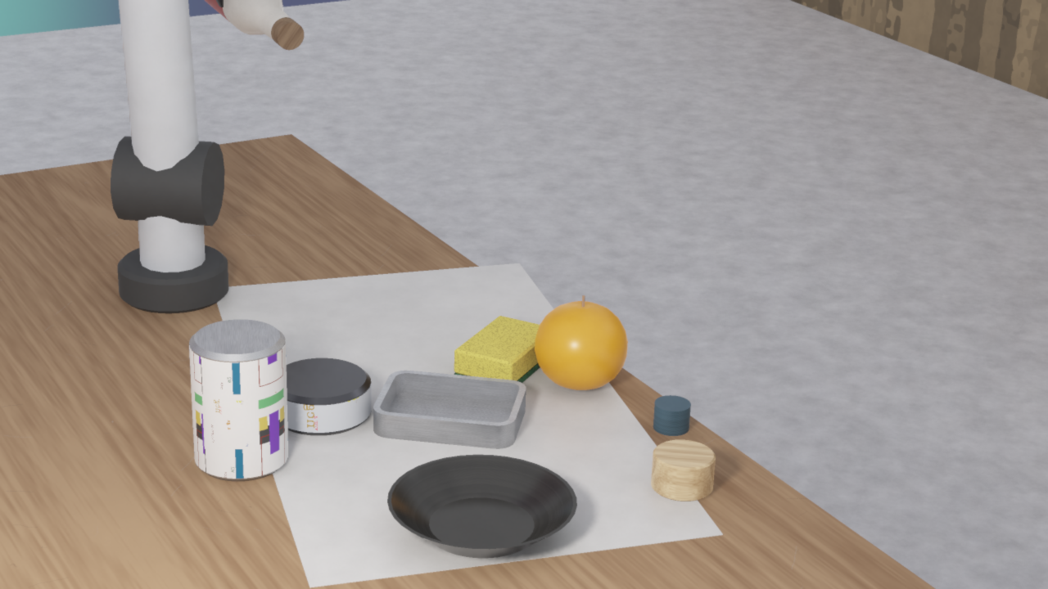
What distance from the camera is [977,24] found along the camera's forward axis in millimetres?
5644

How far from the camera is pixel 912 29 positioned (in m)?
5.927

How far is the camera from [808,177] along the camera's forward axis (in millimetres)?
4687

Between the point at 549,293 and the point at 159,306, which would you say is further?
the point at 549,293

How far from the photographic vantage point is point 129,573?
1271 mm

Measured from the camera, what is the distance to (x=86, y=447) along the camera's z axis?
1.441 m

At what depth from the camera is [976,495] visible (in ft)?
10.280

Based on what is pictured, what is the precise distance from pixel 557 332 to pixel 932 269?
2740 mm

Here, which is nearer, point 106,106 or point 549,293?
point 549,293

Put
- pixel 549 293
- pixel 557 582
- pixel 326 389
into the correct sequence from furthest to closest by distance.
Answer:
pixel 549 293, pixel 326 389, pixel 557 582

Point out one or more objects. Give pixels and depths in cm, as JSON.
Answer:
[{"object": "sponge", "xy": [499, 351], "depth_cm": 156.4}, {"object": "can", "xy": [239, 399], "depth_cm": 136.4}]

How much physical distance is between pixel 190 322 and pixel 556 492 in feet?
1.574

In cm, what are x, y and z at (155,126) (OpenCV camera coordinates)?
(-33.7, -15.4, 163.0)

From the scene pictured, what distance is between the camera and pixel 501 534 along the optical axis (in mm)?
1327

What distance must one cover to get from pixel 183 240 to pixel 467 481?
455mm

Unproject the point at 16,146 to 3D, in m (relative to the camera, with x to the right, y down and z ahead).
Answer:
(-1.344, -0.392, 4.720)

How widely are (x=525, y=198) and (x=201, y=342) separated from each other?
10.241ft

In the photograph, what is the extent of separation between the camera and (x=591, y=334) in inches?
59.97
